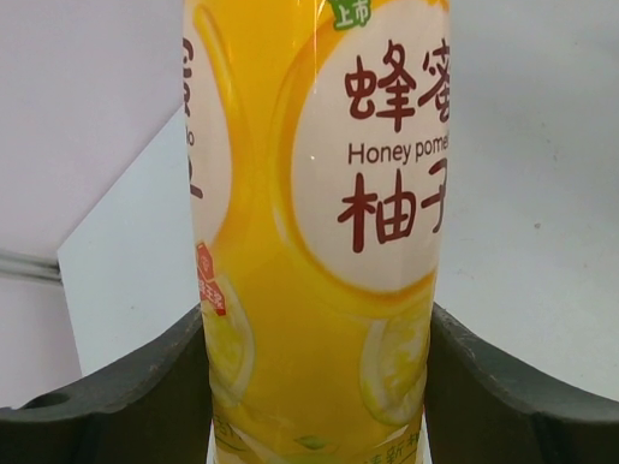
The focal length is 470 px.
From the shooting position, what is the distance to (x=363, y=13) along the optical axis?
3.10 inches

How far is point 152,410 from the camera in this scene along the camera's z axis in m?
0.083

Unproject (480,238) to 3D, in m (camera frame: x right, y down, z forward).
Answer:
(0.143, 0.006, 0.387)

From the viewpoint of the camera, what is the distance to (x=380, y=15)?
8.0 cm

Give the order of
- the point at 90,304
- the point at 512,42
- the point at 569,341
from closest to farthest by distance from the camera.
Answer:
the point at 569,341 < the point at 512,42 < the point at 90,304

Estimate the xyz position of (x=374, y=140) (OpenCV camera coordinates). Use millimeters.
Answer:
(12, -16, 84)

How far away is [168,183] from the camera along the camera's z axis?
0.655 m

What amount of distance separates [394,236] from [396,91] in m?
0.026

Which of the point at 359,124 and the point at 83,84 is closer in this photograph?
the point at 359,124

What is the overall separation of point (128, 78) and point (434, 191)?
61.9 centimetres

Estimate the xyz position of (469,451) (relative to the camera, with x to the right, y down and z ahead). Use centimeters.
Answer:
(3.2, 4.4, 9.0)

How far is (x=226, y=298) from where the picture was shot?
0.097 m

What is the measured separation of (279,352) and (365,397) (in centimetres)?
2.2

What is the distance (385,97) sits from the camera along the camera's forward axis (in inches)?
3.26

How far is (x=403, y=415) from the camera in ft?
0.349

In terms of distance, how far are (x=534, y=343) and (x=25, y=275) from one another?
757 mm

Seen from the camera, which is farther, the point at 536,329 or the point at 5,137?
the point at 5,137

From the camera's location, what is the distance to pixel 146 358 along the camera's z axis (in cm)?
9.8

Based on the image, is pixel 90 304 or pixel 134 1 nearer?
pixel 134 1

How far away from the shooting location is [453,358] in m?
0.101

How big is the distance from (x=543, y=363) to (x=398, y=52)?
0.324 metres

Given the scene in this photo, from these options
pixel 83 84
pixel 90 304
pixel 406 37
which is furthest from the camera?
pixel 90 304

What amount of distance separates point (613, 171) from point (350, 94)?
0.341m
